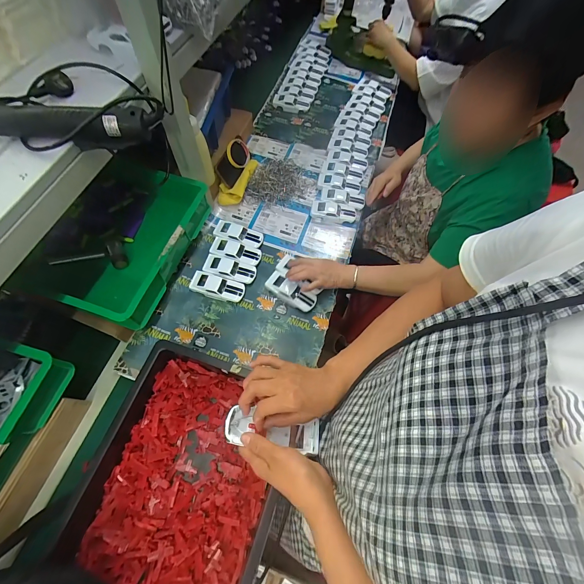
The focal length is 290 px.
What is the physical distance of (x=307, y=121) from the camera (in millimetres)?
1022

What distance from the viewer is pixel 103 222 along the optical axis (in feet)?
2.364

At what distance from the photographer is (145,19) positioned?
401 mm

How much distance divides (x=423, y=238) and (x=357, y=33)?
860 millimetres

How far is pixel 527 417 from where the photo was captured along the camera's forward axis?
153 mm

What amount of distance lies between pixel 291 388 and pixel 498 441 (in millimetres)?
263

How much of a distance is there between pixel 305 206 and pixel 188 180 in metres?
0.346

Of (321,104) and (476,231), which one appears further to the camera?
(321,104)

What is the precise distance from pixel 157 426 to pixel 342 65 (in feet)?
4.260

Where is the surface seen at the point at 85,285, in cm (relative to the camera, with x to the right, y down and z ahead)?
(-42.1, -1.4, 59.1)

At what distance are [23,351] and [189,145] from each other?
0.489m

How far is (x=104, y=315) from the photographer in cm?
54.2

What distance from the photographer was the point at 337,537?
293 millimetres

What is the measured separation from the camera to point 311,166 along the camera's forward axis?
93.8cm

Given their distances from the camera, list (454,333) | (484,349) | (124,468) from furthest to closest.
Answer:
1. (124,468)
2. (454,333)
3. (484,349)

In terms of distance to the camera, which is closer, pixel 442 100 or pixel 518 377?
pixel 518 377

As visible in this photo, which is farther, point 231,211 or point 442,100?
point 442,100

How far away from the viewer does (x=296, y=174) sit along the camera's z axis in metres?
0.913

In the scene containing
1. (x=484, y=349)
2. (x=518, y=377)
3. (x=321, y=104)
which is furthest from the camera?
(x=321, y=104)

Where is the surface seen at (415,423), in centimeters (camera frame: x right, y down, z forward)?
(9.3, 9.8, 21.8)

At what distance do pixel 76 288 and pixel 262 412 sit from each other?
1.524 feet

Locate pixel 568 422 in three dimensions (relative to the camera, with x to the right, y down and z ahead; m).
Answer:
(0.141, 0.067, 0.148)

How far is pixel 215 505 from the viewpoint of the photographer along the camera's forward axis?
52.5cm
